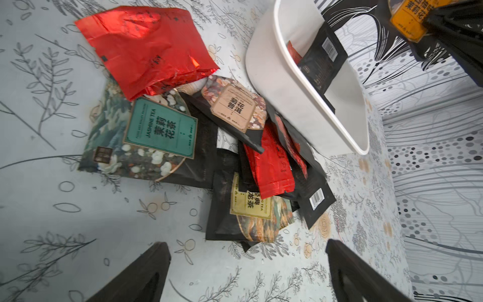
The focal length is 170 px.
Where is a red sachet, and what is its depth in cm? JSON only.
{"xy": [146, 41], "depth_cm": 12.6}
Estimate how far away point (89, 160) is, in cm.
10.3
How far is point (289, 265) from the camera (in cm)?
19.7
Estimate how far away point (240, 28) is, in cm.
23.4
